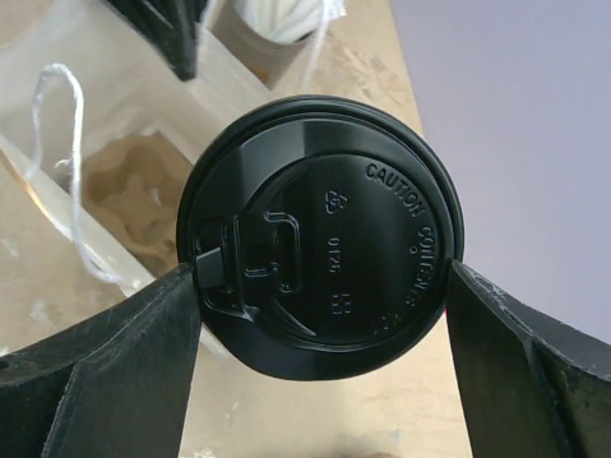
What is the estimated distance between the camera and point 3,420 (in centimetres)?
5.9

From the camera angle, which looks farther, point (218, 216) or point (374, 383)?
point (374, 383)

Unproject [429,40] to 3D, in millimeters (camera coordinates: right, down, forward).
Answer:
(199, -304, 788)

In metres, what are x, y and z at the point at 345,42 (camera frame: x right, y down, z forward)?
(0.063, -0.298, 0.791)

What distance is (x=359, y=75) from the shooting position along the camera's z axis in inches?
30.91

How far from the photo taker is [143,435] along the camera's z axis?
0.101 metres

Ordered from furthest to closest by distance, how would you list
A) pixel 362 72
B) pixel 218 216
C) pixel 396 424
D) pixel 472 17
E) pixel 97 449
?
pixel 362 72
pixel 472 17
pixel 396 424
pixel 218 216
pixel 97 449

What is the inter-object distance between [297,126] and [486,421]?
0.086 m

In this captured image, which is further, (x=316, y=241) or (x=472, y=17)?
(x=472, y=17)

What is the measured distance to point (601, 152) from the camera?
55.8cm

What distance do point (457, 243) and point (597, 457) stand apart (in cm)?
8.6

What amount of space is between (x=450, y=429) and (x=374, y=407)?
0.414 feet

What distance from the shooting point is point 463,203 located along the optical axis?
2.450 ft

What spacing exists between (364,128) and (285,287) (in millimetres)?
50

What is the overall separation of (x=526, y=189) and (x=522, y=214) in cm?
3.5

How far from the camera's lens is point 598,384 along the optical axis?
0.208 ft

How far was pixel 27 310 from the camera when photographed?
1.665 feet

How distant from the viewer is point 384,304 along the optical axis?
14.6 cm

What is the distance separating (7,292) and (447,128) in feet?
2.021

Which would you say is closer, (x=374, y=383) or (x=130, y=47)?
(x=130, y=47)

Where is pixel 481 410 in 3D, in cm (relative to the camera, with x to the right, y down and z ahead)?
(4.0, 4.1, 11.3)

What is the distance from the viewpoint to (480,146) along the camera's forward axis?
712 mm

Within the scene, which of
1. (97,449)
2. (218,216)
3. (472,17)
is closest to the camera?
(97,449)
